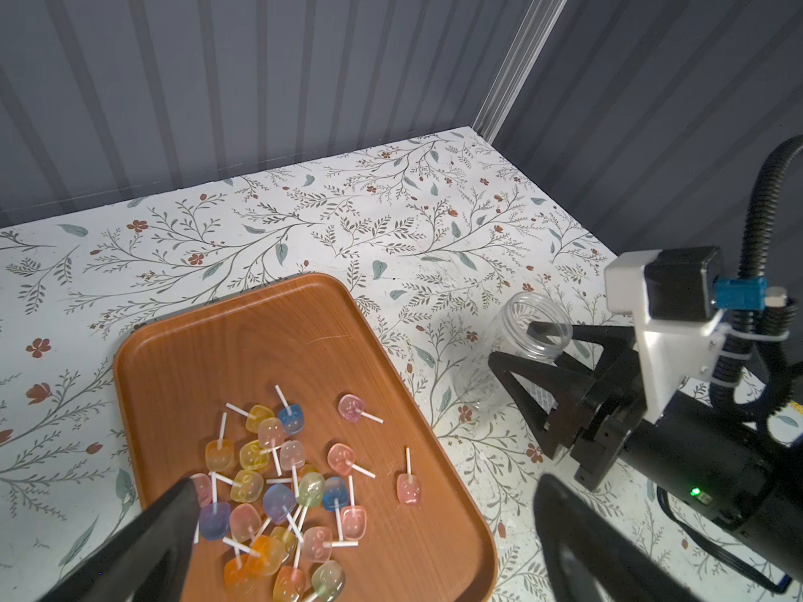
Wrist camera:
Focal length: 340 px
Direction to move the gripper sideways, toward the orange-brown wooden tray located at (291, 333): left.
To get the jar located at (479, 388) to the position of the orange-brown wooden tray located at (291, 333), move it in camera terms 194 millimetres left, 55 millimetres up and 19 millimetres back.
